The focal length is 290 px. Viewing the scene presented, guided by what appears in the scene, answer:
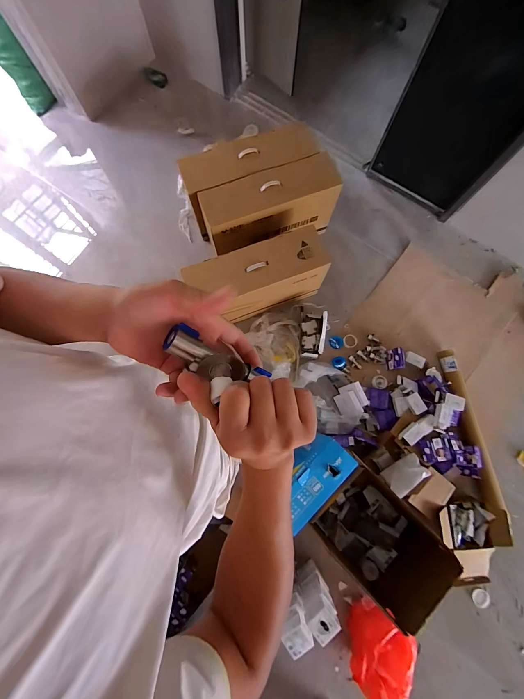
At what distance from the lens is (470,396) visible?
4.953ft

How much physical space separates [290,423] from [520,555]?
6.119 ft

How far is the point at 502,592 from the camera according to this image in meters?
1.335

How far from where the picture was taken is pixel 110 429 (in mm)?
267

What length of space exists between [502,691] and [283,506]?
1759 mm

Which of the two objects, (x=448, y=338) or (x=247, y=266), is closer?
(x=247, y=266)

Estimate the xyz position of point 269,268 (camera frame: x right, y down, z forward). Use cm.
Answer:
(3.1, -35.3, 125.7)

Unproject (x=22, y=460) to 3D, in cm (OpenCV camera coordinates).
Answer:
(-15.3, 7.1, 18.4)

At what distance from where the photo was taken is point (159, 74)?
6.056 ft

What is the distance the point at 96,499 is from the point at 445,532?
56.82 inches

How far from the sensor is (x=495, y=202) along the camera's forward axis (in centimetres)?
145.5

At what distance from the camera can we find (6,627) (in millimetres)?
145

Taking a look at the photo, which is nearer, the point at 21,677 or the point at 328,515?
the point at 21,677

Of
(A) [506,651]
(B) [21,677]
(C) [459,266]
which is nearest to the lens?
(B) [21,677]

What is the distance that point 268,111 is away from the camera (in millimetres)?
1816

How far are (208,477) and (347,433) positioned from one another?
1.074 m

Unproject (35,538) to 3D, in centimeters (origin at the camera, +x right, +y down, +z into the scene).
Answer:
(-13.3, 11.1, 16.9)

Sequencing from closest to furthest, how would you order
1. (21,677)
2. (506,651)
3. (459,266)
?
(21,677) → (506,651) → (459,266)

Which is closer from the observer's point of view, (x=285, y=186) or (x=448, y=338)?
(x=285, y=186)

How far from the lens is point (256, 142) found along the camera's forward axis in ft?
4.348

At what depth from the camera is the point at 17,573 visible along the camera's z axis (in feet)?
0.514

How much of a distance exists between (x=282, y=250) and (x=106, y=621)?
4.150 ft

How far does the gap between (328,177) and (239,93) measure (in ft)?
3.665
